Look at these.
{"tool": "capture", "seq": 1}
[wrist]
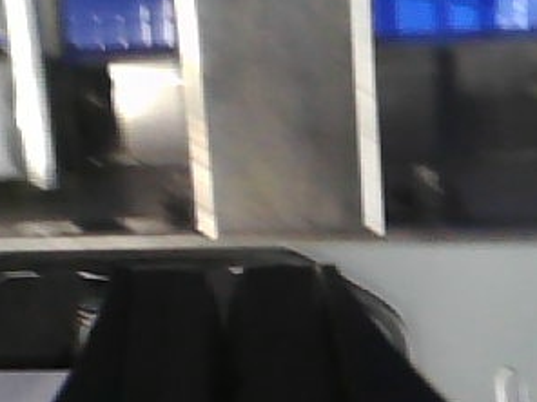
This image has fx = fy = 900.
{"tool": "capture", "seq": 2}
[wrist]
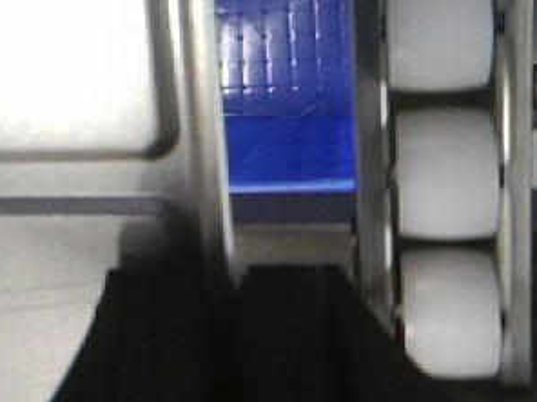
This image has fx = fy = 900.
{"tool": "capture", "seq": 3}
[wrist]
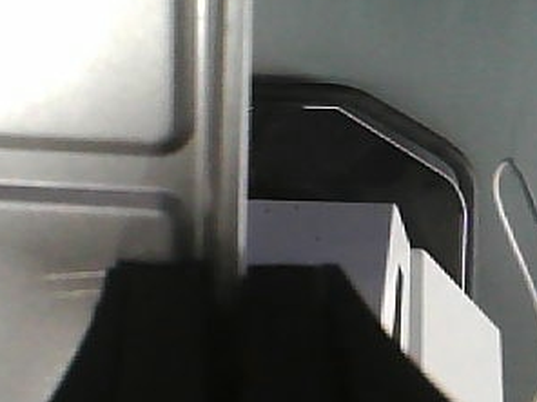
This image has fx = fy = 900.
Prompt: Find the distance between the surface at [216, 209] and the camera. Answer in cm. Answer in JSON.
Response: {"value_cm": 11.5}

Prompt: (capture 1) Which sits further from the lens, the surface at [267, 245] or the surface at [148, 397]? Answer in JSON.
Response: {"value": "surface at [267, 245]"}

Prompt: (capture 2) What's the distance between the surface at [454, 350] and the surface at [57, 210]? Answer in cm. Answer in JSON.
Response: {"value_cm": 12.7}

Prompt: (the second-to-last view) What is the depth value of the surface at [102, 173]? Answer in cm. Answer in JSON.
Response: {"value_cm": 12.1}

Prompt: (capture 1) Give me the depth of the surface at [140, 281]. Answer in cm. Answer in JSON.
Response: {"value_cm": 11.0}

